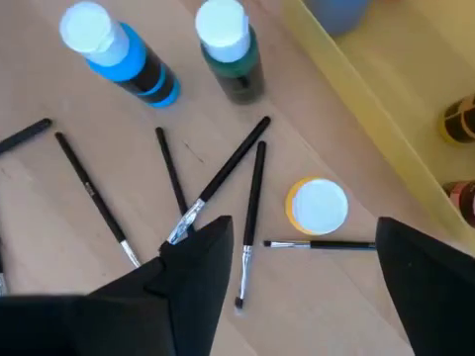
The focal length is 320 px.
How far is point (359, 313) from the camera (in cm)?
25.1
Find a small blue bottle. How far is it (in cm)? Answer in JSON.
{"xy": [103, 39], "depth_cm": 16.7}
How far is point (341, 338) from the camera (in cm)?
25.0
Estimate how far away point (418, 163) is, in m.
0.20
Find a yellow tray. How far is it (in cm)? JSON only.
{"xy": [428, 48], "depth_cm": 26.3}
